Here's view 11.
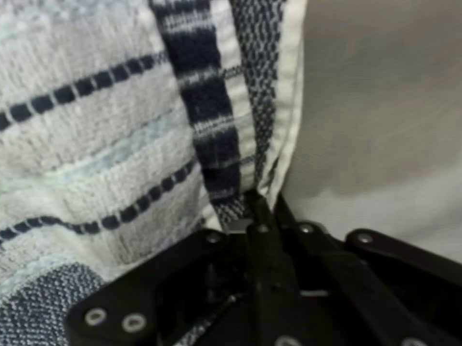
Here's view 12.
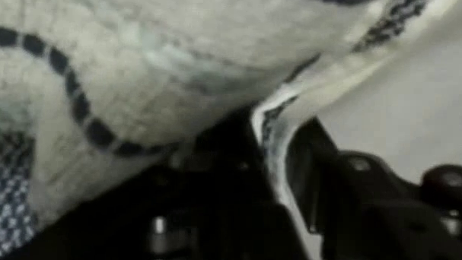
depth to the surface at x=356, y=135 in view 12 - 222mm
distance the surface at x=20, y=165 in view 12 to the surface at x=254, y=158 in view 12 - 55mm
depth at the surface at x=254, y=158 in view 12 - 134mm
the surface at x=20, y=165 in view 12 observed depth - 129mm
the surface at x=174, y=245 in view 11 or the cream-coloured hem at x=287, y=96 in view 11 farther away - the cream-coloured hem at x=287, y=96 in view 11
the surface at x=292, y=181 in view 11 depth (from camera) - 177mm
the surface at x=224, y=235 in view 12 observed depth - 105mm
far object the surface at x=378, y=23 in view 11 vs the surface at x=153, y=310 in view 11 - the surface at x=378, y=23 in view 11
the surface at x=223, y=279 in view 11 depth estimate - 123mm
